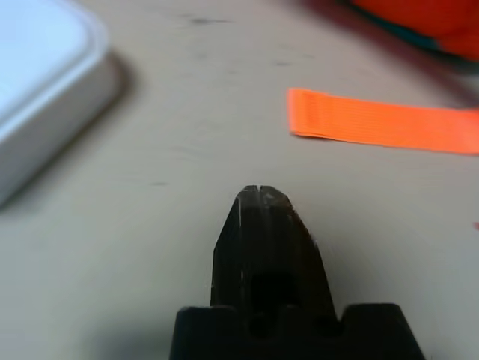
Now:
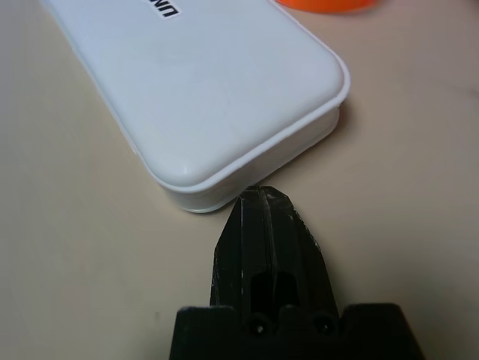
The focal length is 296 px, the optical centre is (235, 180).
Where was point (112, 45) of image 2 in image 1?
out of view
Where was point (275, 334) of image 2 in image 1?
on the gripper
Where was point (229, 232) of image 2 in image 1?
on the gripper
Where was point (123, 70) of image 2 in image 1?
out of view
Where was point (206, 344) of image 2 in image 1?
on the gripper
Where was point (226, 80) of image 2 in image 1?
out of view
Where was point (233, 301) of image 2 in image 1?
on the gripper
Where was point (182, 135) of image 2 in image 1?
out of view
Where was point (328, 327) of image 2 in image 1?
on the gripper
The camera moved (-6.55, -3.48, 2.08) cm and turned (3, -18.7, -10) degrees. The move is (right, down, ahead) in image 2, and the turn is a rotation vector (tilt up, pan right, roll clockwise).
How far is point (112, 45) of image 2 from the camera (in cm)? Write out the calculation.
In image 1: out of view, so can't triangulate
Depth ≈ 12.7 cm
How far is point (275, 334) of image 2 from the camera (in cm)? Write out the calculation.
In image 1: it moves with the camera, so can't triangulate
Depth ≈ 6.0 cm
